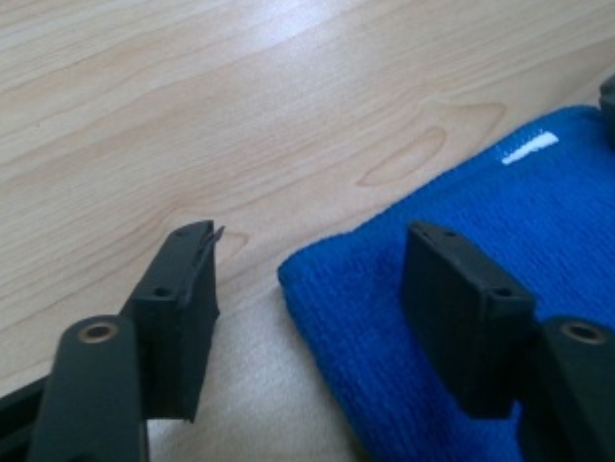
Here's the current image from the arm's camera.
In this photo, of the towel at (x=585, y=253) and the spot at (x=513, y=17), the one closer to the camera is the towel at (x=585, y=253).
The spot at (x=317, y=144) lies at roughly 14.0 cm from the camera.
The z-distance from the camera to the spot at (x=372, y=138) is 14.3 cm.
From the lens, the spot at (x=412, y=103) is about 15.1 cm away.
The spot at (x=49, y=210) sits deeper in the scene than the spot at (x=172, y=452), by 2.3 cm.
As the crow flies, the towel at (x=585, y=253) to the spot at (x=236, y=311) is 8.2 cm.
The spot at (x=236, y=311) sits 11.3 cm from the camera.
